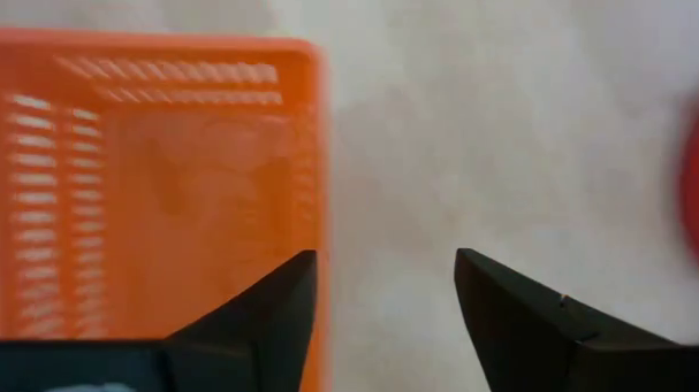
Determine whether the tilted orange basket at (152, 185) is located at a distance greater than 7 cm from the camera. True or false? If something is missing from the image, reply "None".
true

